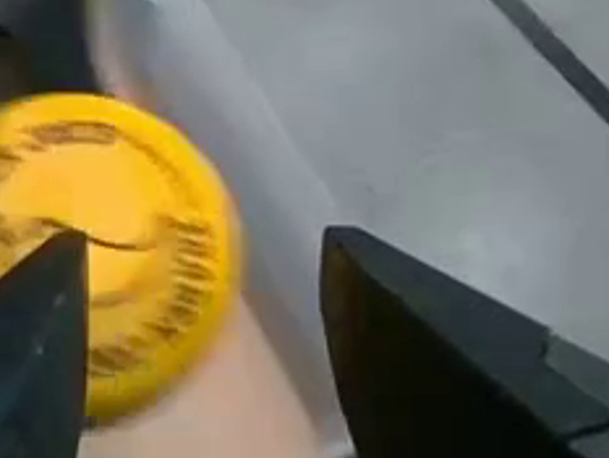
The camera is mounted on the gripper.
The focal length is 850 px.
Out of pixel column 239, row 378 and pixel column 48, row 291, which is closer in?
Pixel column 48, row 291.
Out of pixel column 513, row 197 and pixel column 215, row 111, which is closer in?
Pixel column 215, row 111.
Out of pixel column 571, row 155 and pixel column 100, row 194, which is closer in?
Pixel column 100, row 194.
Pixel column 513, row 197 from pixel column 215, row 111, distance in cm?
133.9 cm.
